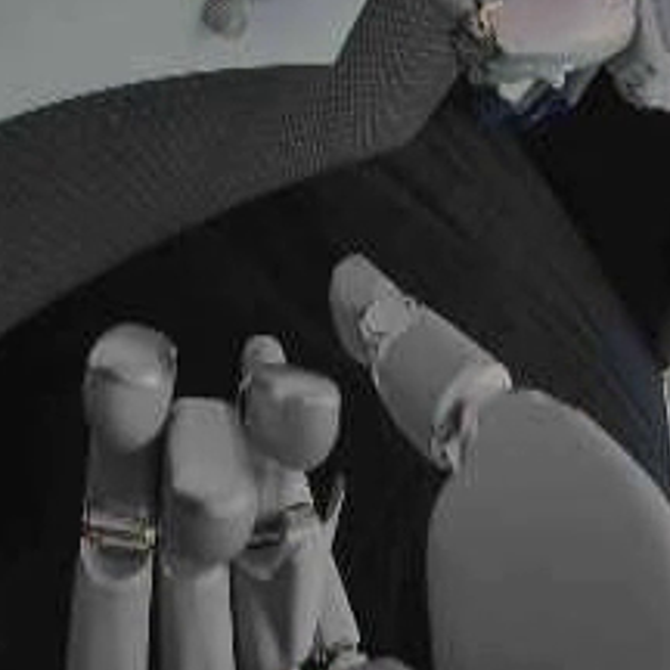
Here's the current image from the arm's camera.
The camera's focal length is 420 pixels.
Query: Find the distance between the spot at x=231, y=29 and the camera. [cm] Return JSON.
Result: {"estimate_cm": 20.8}
Query: Check whether the distance from the camera to the spot at x=395, y=54 exceeds 80 cm. Return JSON.
Result: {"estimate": false}
Query: What is the Euclidean distance between the spot at x=398, y=75 and the spot at x=224, y=156, in cm? Return JSON.
Result: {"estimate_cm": 26.4}
Query: What distance is there between the spot at x=432, y=41 and the spot at x=395, y=54, in cm? Return JSON.
Result: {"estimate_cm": 8.8}
